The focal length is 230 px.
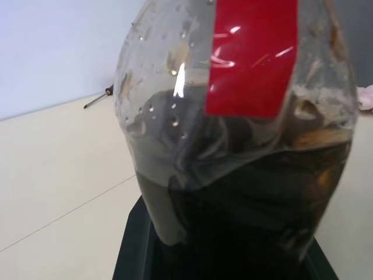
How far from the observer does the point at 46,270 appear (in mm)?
167

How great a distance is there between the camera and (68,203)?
0.232 m

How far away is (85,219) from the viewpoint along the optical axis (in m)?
0.211

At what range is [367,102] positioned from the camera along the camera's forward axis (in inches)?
13.67

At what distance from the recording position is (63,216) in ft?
0.712

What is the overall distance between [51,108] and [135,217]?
0.550 m

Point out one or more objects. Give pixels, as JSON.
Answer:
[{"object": "dark brown drink", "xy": [250, 222]}, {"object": "bottle", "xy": [244, 145]}]

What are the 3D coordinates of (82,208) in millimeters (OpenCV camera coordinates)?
(-103, 66, 225)

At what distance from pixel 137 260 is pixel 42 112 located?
0.553m

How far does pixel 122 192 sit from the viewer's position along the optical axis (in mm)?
241

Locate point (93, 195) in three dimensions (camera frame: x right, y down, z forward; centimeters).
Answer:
(-9.7, 5.7, 23.9)

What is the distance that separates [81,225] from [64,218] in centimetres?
2.3

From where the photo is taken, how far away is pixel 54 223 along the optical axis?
210 millimetres

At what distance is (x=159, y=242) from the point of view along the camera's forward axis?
0.063m
